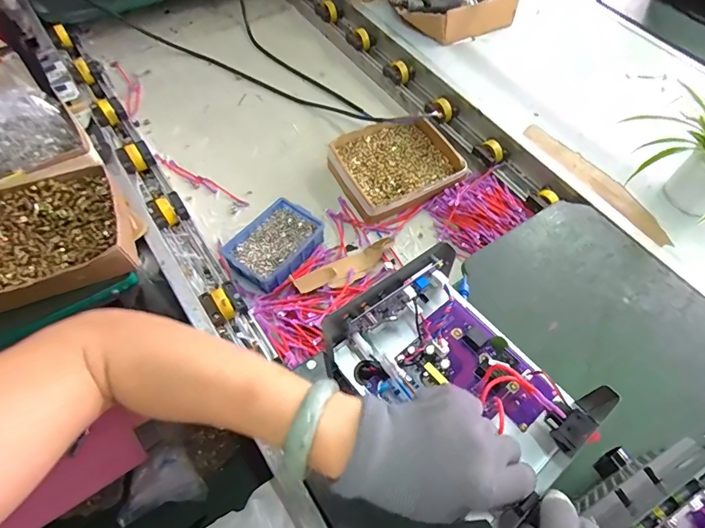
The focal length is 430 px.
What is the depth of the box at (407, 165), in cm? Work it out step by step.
Edges: (342, 190), (446, 138)
Actual size ≈ 22.2 cm
Size in the image = √((446 − 342)² + (190 − 138)²) = 116 px
Distance = focal length × actual size / size in the image = 430 × 22.2 / 116 = 82.3 cm
